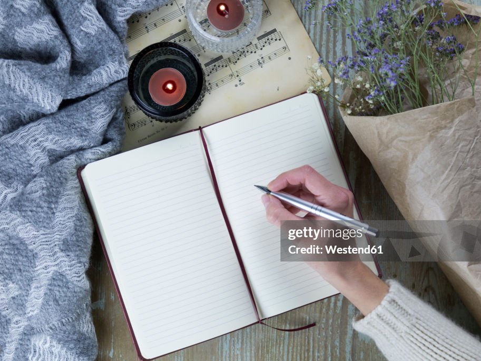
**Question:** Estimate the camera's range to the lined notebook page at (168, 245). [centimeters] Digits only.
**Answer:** 61.7

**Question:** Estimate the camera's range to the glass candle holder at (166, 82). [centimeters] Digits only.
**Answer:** 61.7

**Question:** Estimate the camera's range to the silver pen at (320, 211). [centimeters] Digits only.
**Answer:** 54.1

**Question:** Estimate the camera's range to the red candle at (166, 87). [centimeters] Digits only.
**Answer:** 61.5

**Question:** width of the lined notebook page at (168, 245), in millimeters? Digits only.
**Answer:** 124

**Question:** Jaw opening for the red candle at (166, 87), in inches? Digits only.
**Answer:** 1.6

